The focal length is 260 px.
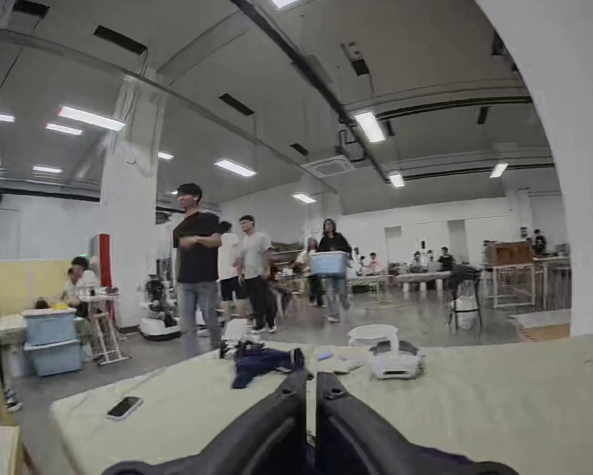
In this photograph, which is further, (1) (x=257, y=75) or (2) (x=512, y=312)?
(1) (x=257, y=75)

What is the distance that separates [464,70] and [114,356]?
810.5cm

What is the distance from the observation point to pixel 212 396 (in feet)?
2.338

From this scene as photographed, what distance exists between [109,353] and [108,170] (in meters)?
3.279

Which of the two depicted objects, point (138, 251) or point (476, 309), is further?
point (138, 251)

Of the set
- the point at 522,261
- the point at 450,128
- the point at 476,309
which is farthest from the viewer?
the point at 450,128

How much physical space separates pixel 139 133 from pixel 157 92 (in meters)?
0.960

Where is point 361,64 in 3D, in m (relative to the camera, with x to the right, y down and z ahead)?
(1.390, -3.980, 4.977)

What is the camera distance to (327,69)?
5204mm

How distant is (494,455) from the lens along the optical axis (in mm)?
268

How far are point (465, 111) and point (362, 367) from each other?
7.974 meters

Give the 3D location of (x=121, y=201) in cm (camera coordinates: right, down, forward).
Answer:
(-302.1, -69.3, 386.1)

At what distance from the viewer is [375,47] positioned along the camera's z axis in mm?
4408

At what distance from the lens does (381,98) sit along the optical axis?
559.3 cm

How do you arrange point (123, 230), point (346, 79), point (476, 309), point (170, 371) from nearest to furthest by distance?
point (170, 371), point (476, 309), point (123, 230), point (346, 79)

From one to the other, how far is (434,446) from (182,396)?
0.770 meters

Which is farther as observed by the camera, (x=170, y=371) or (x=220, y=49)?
(x=220, y=49)

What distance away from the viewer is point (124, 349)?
276.9 centimetres

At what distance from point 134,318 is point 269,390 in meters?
3.998

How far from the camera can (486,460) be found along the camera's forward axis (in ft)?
0.867

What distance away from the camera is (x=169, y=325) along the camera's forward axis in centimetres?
334.0

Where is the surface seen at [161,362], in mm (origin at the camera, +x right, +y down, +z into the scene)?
(-1475, 1286, 2328)

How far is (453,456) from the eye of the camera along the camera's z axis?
30.2 centimetres
